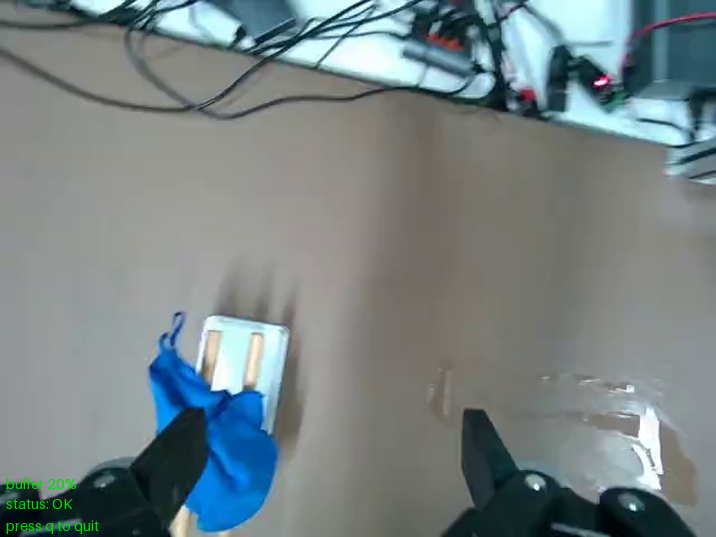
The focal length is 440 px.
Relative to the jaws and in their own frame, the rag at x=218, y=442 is 0.128 m left, 0.138 m down and 0.232 m forward.
